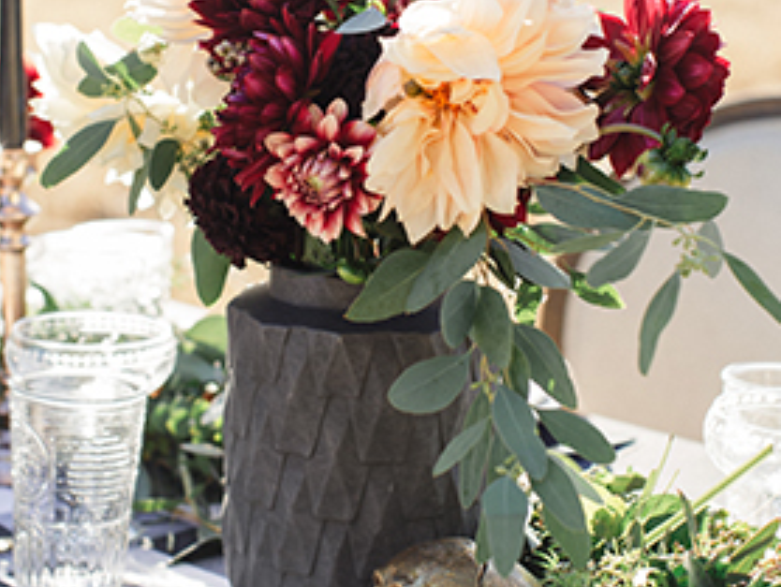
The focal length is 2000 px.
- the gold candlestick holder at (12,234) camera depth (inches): 49.5
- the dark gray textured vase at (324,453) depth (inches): 39.4
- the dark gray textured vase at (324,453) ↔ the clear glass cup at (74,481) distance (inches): 5.8
